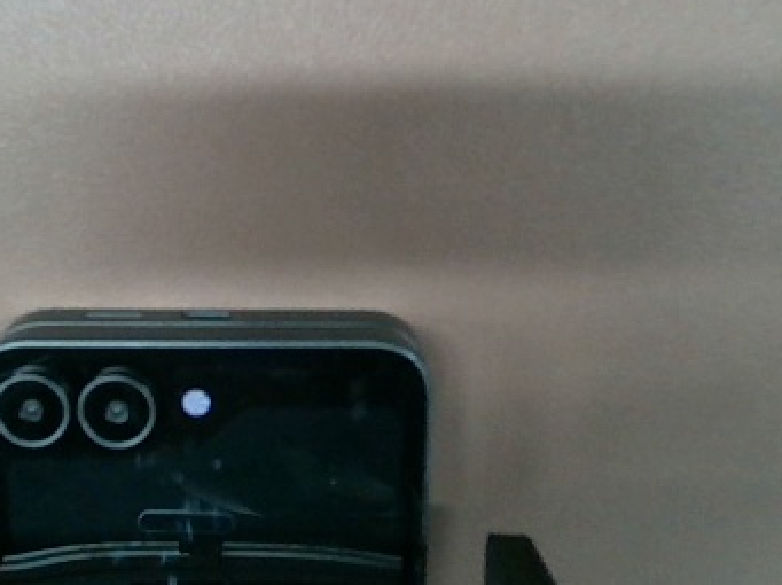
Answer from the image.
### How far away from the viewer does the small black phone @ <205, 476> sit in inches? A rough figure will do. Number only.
6

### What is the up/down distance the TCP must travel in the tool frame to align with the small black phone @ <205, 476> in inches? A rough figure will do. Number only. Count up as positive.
1

